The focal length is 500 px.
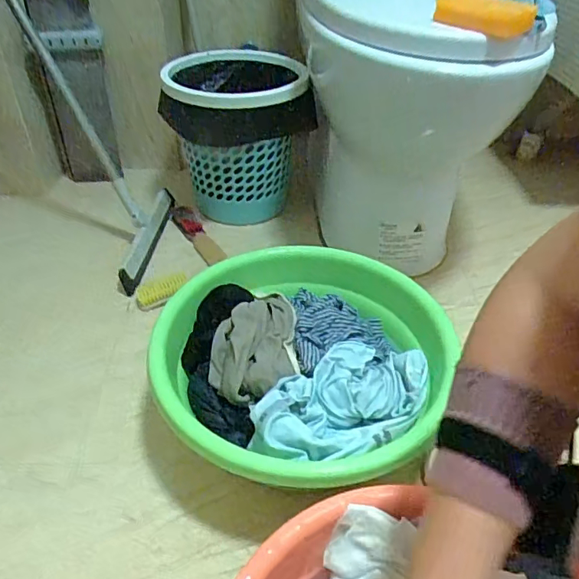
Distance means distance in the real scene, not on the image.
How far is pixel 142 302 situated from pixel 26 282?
0.206m

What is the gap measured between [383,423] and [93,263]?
0.575m

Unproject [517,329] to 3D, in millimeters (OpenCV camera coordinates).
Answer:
(151, 27, 330)

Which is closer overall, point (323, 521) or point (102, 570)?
point (323, 521)

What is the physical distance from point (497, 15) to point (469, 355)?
45.8cm

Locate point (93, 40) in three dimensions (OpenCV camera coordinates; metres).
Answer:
(-0.369, -0.468, 0.936)

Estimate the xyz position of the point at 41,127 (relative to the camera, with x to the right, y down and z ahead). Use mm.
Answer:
(-496, -324, 993)

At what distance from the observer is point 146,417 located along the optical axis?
65.1 centimetres

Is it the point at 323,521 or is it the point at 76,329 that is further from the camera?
the point at 76,329

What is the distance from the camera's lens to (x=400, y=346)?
2.276 ft

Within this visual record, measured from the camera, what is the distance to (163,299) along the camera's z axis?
0.799 m

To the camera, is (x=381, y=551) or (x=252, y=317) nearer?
(x=381, y=551)

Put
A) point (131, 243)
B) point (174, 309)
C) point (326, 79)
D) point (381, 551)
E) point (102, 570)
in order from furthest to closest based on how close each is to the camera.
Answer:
point (131, 243), point (326, 79), point (174, 309), point (102, 570), point (381, 551)

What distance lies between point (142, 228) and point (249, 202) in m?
0.208

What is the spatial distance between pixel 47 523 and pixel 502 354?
51.1 centimetres

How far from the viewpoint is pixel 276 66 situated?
98.0 cm

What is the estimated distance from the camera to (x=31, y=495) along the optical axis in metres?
0.575

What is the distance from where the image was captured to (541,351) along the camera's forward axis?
321mm

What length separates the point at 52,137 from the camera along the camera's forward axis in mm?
1023

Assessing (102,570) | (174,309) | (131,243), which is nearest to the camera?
(102,570)

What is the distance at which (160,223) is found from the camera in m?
0.932

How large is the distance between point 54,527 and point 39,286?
41.8 centimetres

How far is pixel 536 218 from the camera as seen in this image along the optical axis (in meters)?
1.012
